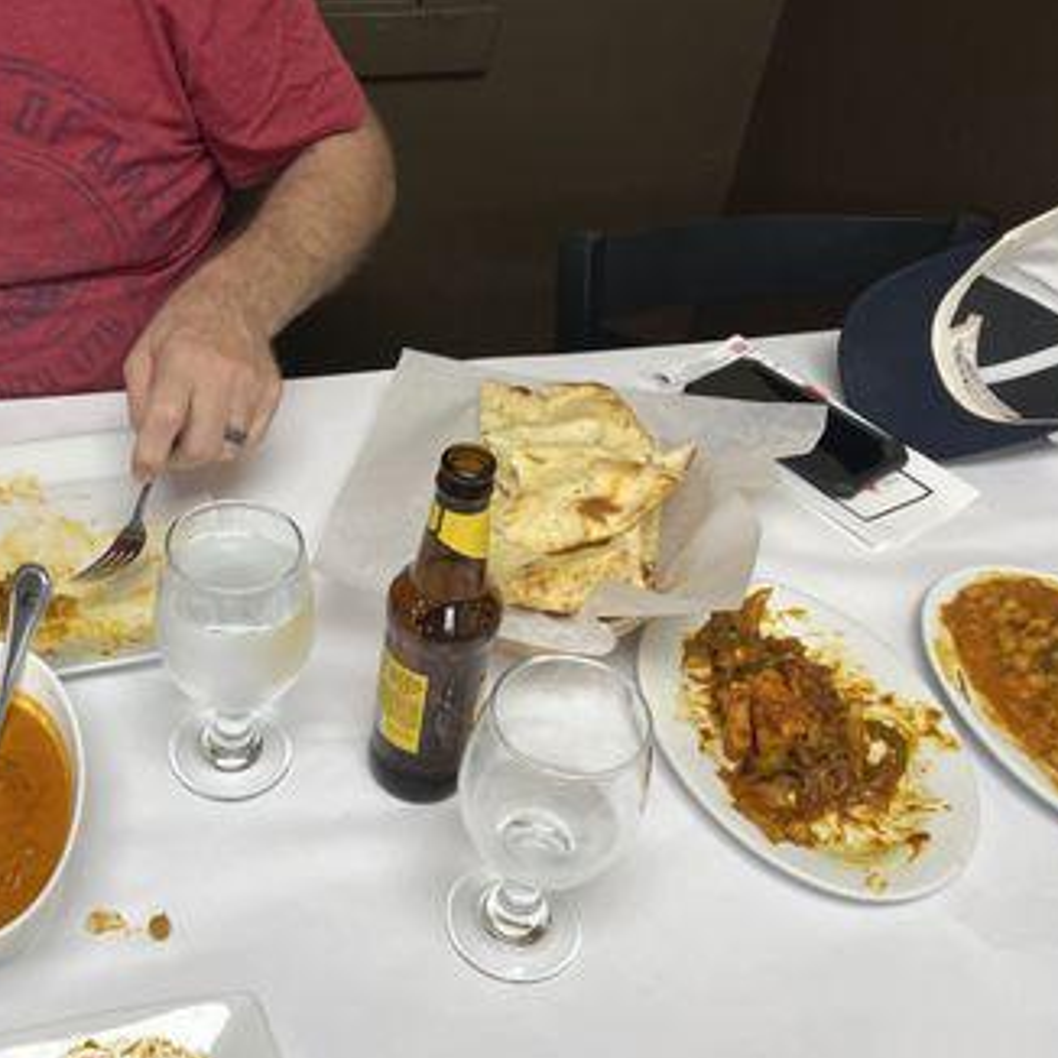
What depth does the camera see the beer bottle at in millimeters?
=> About 858 millimetres from the camera.
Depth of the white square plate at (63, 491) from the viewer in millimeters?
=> Approximately 1094 millimetres.
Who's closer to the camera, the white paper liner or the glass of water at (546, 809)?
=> The glass of water is closer.
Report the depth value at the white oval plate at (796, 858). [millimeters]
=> It's roughly 892 millimetres from the lens.
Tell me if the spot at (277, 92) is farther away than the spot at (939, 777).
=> Yes
